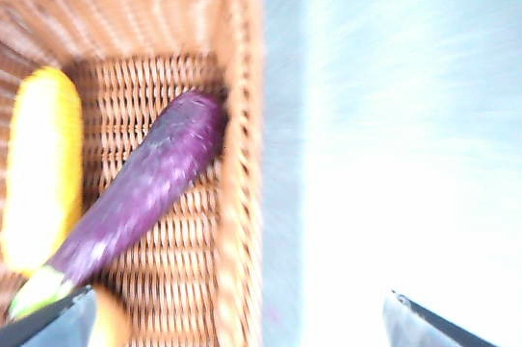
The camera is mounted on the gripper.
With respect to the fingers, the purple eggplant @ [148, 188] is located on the left.
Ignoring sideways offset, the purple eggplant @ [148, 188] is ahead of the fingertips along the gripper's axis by 12.3 cm.
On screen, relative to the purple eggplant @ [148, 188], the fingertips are lower.
